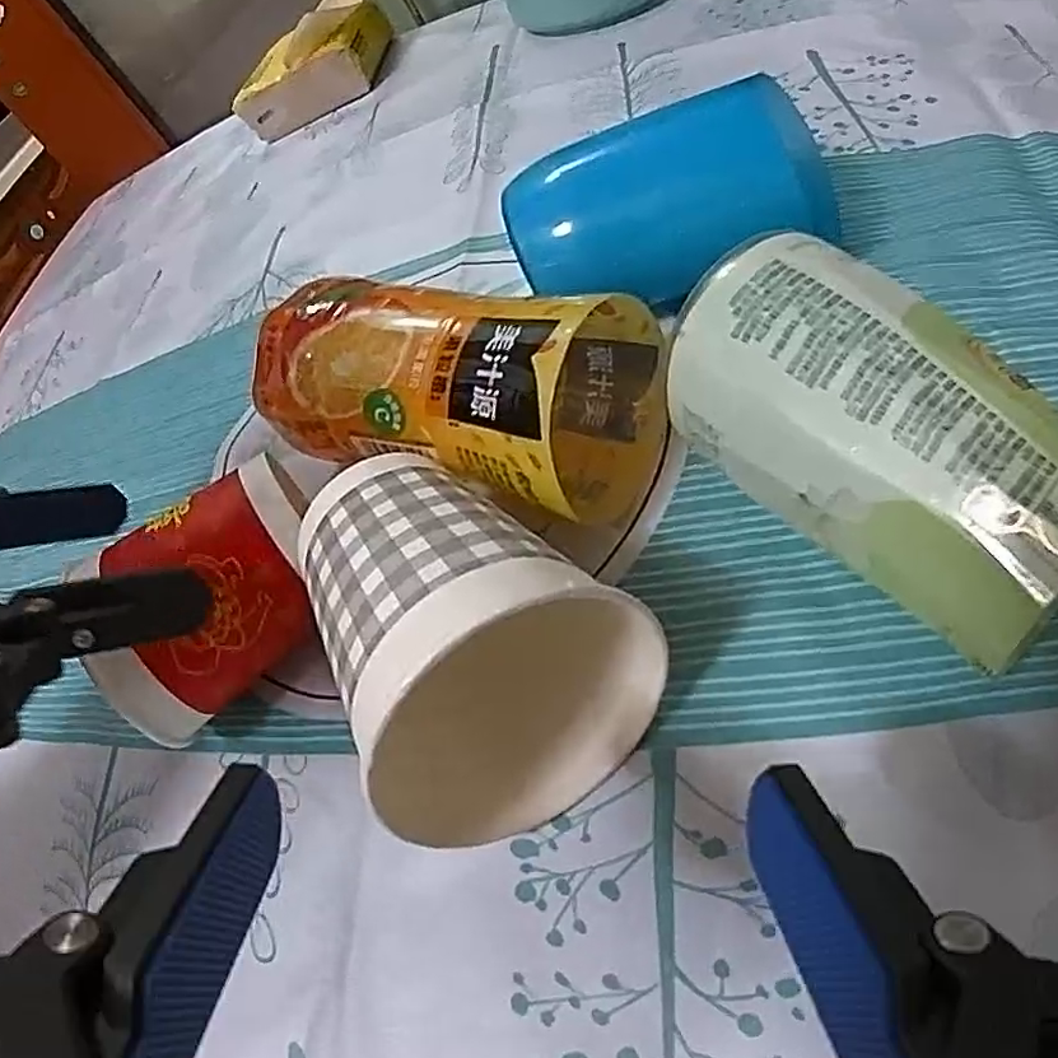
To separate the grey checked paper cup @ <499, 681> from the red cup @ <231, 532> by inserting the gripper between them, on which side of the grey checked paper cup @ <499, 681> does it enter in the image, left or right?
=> left
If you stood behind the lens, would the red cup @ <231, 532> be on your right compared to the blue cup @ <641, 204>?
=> no
